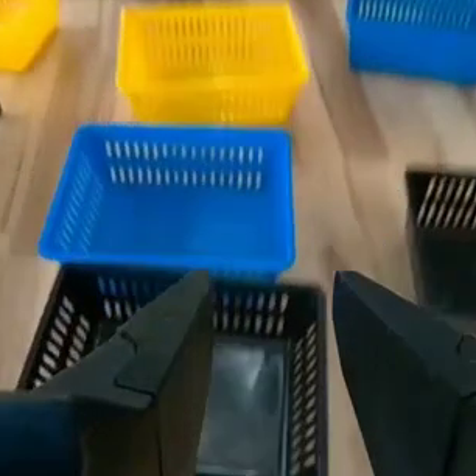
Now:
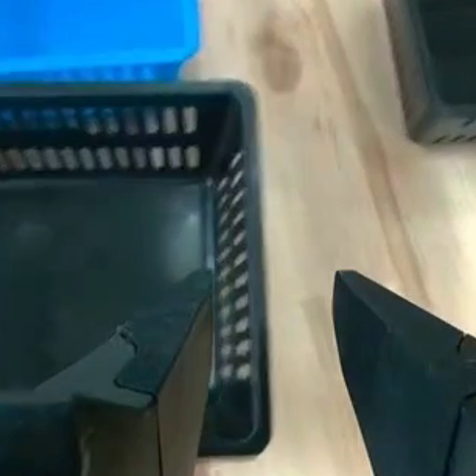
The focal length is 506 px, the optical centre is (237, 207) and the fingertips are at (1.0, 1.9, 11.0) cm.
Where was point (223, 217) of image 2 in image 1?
[298, 365]
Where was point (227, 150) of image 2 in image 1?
[304, 323]
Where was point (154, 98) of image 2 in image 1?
[263, 289]
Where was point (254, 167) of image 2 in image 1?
[323, 333]
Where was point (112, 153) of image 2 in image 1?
[231, 318]
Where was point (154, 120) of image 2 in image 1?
[262, 300]
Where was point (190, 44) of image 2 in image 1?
[288, 260]
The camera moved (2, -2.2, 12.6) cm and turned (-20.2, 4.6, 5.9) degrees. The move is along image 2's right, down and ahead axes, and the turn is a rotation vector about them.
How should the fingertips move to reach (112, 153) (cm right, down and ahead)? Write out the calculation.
Match in image 1: (231, 318)
Lens distortion: small
Corrected for the turn = (231, 318) rotated by (20.2, -4.6, -5.9) degrees = (192, 140)
Shift in x = 192 − 112 = 80 px
Pixels from centre = 192 − 237 = -45 px
Depth = (focal length × move right − pixels from centre × move ahead) / shift = (506 × 2 − (-45) × 12.6) / 80 = (1012 − (-567)) / 80 = 1579 / 80 = 19.7 cm
Right of the camera = (x − centre x) × depth / focal length = (112 − 237) × 19.7 / 506 = -4.9 cm
Down from the camera = (y − centre y) × depth / focal length = (153 − 207) × 19.7 / 506 = -2.1 cm
Offset = (right, down, depth) − fingertips = (-4.9, -2.1, 19.7) − (1.0, 1.9, 11.0) = (-5.9, -4.0, 8.7) cm
Between the fingers? no
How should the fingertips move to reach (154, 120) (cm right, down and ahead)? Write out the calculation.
Match in image 1: (262, 300)
Lens distortion: small
Corrected for the turn = (262, 300) rotated by (20.2, -4.6, -5.9) degrees = (221, 119)
Shift in x = 221 − 154 = 67 px
Pixels from centre = 221 − 237 = -16 px
Depth = (focal length × move right − pixels from centre × move ahead) / shift = (506 × 2 − (-16) × 12.6) / 67 = (1012 − (-201.6)) / 67 = 1213.6 / 67 = 18.1 cm
Right of the camera = (x − centre x) × depth / focal length = (154 − 237) × 18.1 / 506 = -3.0 cm
Down from the camera = (y − centre y) × depth / focal length = (120 − 207) × 18.1 / 506 = -3.1 cm
Offset = (right, down, depth) − fingertips = (-3.0, -3.1, 18.1) − (1.0, 1.9, 11.0) = (-4.0, -5.0, 7.1) cm
Between the fingers? no
